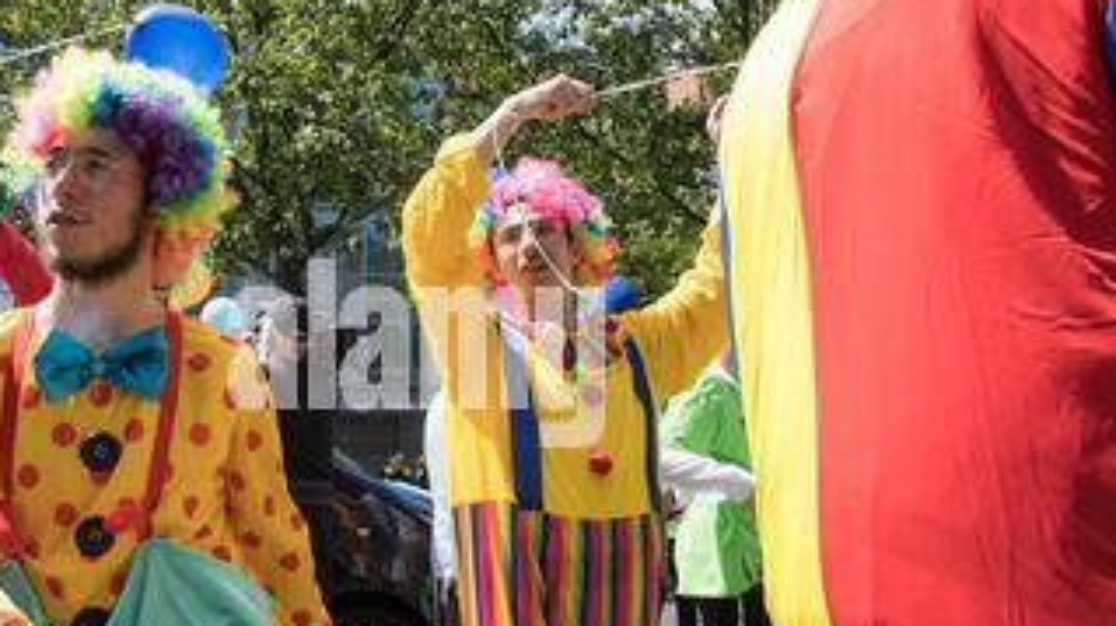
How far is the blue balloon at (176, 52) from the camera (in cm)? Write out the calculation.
Edges: (129, 24), (227, 66)
Real span ~ 24.0 cm
Span in the image = sqrt((227 - 129)**2 + (66 - 24)**2) = 107 px
Focal length ~ 1670 px
Distance from the camera = focal length * real span / span in the image = 1670 * 24.0 / 107 = 374.6 cm
